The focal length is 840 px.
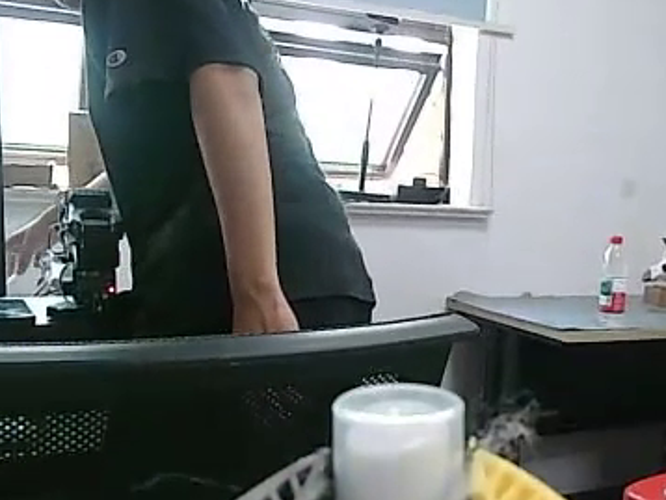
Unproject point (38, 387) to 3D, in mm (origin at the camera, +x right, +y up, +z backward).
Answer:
(-152, -72, -453)

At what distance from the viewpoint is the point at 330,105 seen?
2060mm

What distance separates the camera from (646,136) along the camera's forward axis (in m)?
2.28

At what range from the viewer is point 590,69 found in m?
2.19

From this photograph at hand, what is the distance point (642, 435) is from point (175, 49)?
5.438ft

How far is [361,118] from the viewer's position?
2.08m

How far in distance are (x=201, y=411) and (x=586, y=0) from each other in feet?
6.50

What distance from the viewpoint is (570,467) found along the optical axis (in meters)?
1.95

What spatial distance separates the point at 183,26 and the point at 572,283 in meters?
1.72

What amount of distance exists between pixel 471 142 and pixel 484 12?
0.31 m

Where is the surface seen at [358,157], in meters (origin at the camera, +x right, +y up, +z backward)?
(0.062, 0.228, -2.091)

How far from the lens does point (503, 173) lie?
2.14m

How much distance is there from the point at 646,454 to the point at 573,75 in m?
0.98

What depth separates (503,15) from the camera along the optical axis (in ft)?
6.87

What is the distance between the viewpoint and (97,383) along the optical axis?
0.46 meters

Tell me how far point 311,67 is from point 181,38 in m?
1.34

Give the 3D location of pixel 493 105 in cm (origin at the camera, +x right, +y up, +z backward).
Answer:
(40.4, 36.5, -211.4)

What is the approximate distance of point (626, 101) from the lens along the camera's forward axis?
2243 mm
